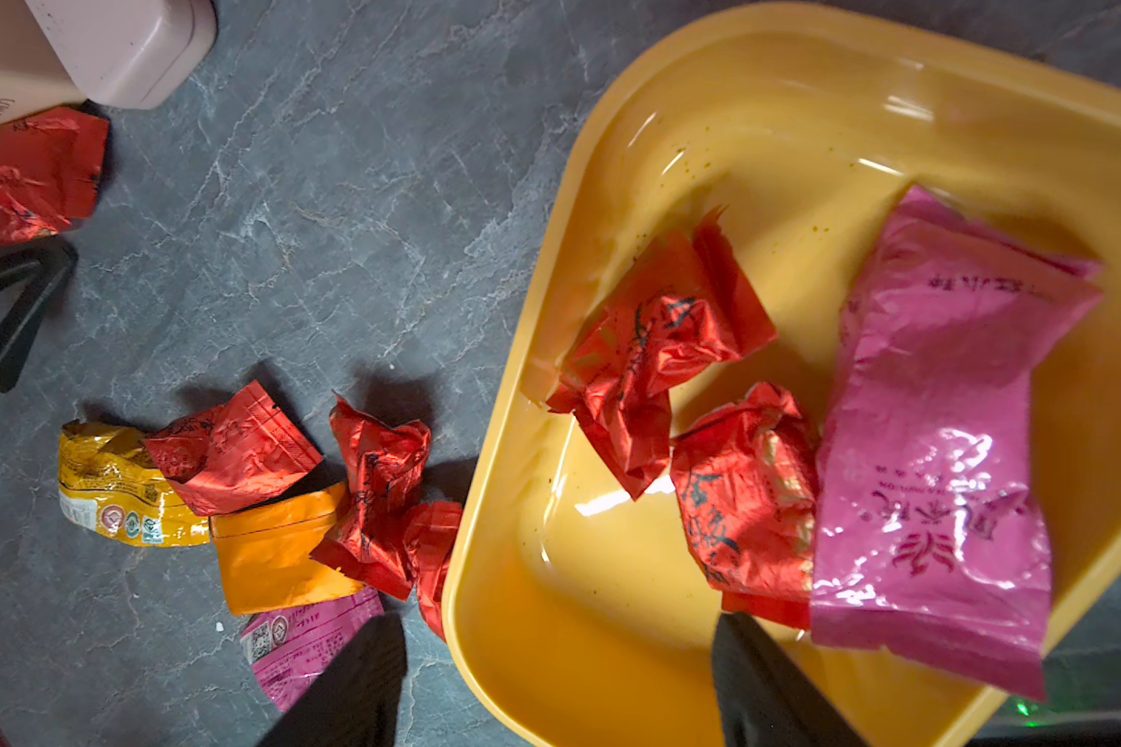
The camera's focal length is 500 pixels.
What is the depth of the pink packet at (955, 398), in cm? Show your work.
Actual size ≈ 12.3 cm
Edges: (918, 660), (981, 223)
Apparent size = √((981 - 918)² + (660 - 223)²) = 442 px
Distance from the camera = focal length · actual size / apparent size = 500 · 12.3 / 442 = 13.9 cm
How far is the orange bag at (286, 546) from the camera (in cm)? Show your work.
Actual size ≈ 5.4 cm
Edges: (277, 502), (298, 605)
Apparent size = √((298 - 277)² + (605 - 502)²) = 105 px
Distance from the camera = focal length · actual size / apparent size = 500 · 5.4 / 105 = 25.7 cm
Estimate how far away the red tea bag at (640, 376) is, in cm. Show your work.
Actual size ≈ 7.5 cm
Edges: (588, 439), (736, 263)
Apparent size = √((736 - 588)² + (439 - 263)²) = 230 px
Distance from the camera = focal length · actual size / apparent size = 500 · 7.5 / 230 = 16.3 cm
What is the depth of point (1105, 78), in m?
0.149
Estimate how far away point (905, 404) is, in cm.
14.0
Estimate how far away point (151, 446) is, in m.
0.272
